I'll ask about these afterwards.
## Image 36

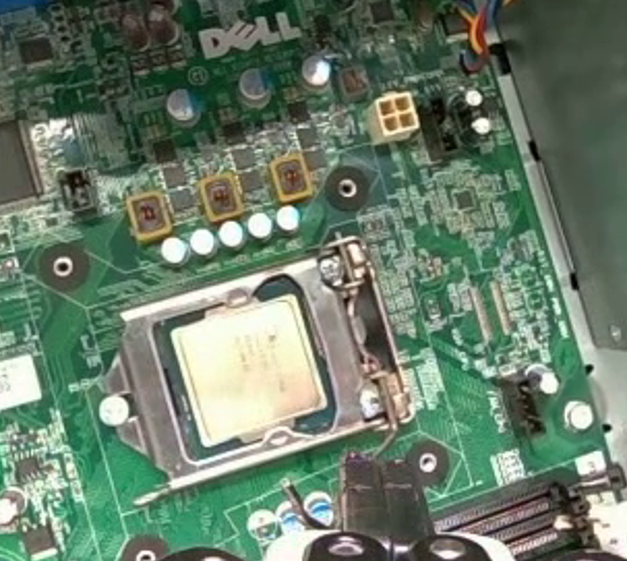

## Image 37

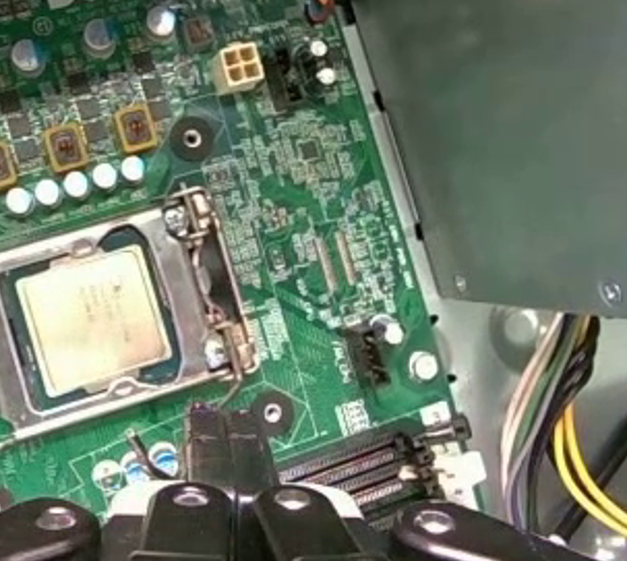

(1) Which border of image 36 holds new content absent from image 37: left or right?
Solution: left
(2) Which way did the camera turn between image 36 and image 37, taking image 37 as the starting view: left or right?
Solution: left
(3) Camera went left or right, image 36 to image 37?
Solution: right
